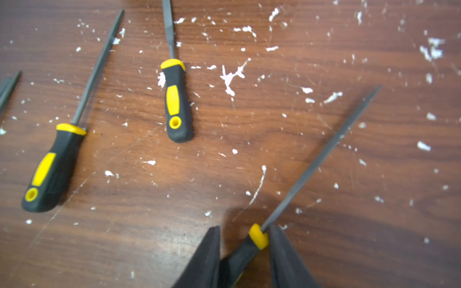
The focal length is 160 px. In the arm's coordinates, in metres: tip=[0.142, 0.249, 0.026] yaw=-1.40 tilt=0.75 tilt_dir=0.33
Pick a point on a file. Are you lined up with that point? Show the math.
File: at (319, 159)
Where the gripper would land if lowered vertically: (237, 231)
Error right in the picture ~ 0.056 m
Error up in the picture ~ 0.043 m
Picture right, in the arm's axes = (cos(yaw), sin(yaw)) = (cos(-1.40), sin(-1.40)) = (0.170, -0.985)
Picture up, in the arm's axes = (-sin(yaw), cos(yaw)) = (0.985, 0.170)
Move = error right * picture right + error up * picture up = 0.056 * (0.170, -0.985) + 0.043 * (0.985, 0.170) = (0.052, -0.048) m
Target = tip + move = (0.142, 0.249) + (0.052, -0.048) = (0.194, 0.201) m
Distance to move = sqrt(0.052**2 + (-0.048)**2) = 0.071 m
Lined up (within 0.02 m)? 0.071 >= 0.02, so no
